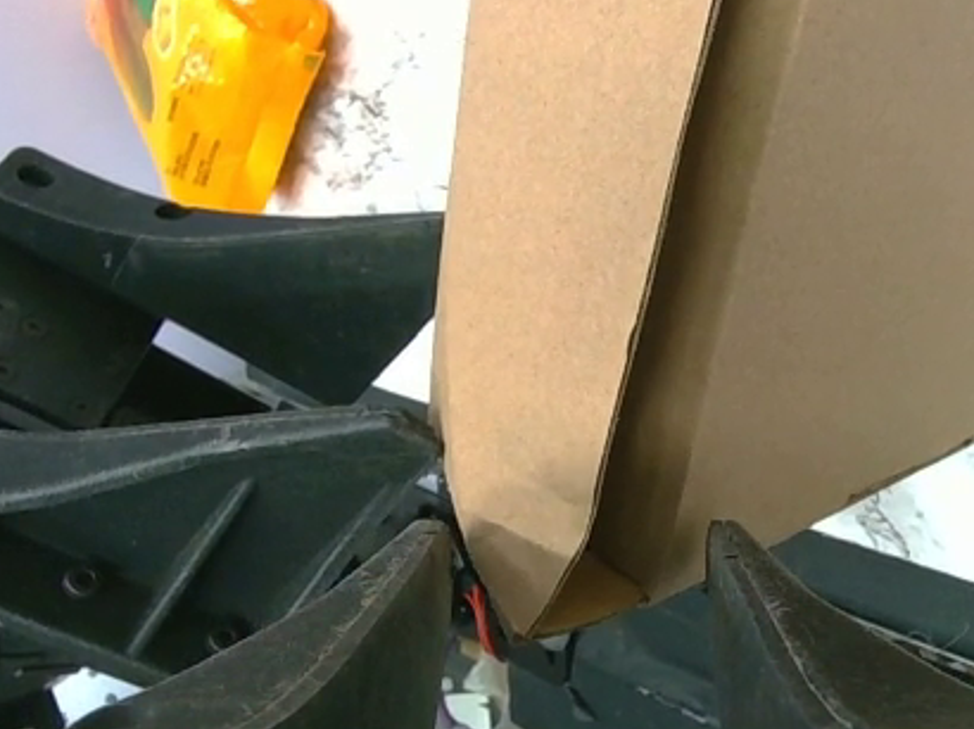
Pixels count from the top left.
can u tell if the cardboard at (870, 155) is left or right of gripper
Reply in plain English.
To bring the tool in line with the cardboard at (870, 155), nudge it right.

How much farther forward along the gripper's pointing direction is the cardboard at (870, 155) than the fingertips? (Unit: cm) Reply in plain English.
The approach depth from the fingertips to the cardboard at (870, 155) is about 3.6 cm.

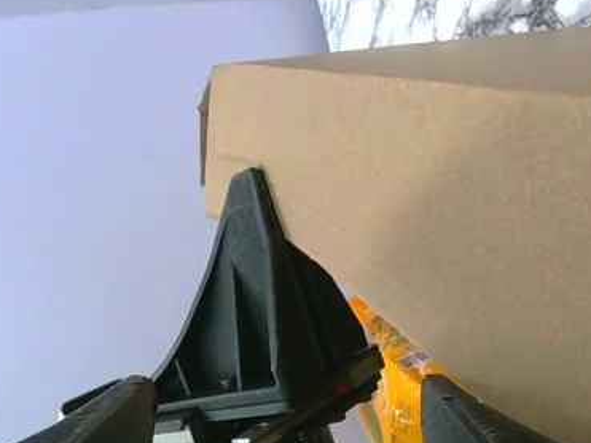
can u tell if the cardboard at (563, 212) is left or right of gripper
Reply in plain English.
To bring the tool in line with the cardboard at (563, 212), nudge it right.

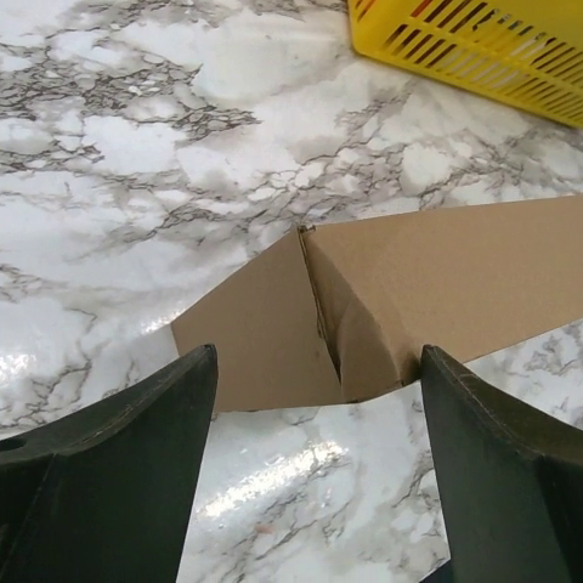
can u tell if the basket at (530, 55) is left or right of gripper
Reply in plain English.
To bring the tool in line with the basket at (530, 55), nudge it right.

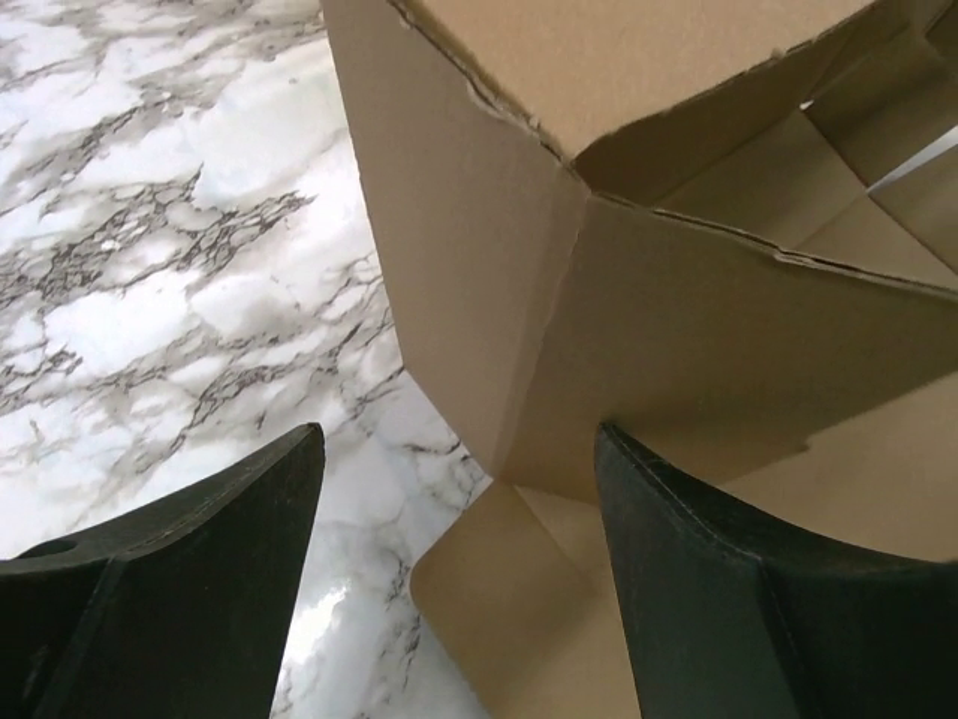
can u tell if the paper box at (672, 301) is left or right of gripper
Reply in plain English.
To bring the tool in line with the paper box at (672, 301), nudge it right.

